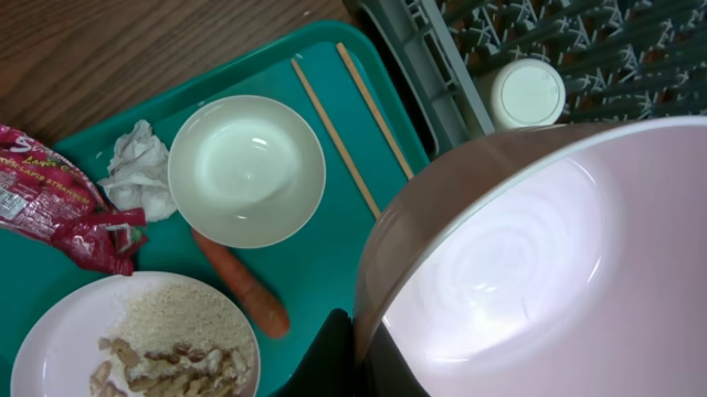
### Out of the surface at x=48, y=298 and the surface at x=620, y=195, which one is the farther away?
The surface at x=48, y=298.

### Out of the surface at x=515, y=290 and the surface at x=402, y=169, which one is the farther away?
The surface at x=402, y=169.

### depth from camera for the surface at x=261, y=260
33.5 centimeters.

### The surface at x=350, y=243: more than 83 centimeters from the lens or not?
No.

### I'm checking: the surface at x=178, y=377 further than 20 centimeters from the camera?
Yes.

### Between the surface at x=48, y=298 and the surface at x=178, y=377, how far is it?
12.5 centimeters.

